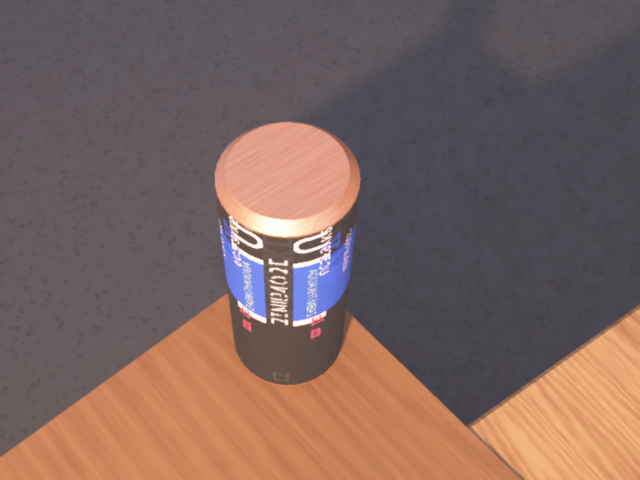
How far apart, point to point, are the can near column 287, row 247 and point column 70, row 96 (metres)? Tell me briefly. Answer: It's about 1.279m.
Estimate the camera's range to point column 288, row 193. Answer in metres. Tell me briefly. Answer: 0.295m or so.
The can near column 287, row 247 is how far from the camera (metres)? Tell me briefly. Answer: About 0.295m.
